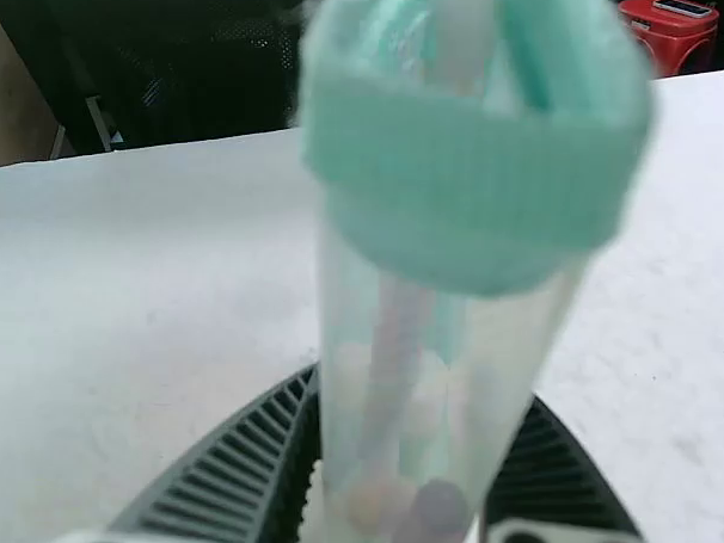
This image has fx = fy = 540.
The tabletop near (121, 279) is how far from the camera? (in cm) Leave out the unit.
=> 32.8
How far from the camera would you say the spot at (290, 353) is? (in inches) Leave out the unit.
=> 11.3
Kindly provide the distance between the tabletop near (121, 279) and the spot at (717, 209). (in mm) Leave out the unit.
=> 400
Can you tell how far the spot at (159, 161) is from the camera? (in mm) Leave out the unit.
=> 424
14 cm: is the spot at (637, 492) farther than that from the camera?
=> Yes.
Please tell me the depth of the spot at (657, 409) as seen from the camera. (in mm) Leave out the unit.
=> 262
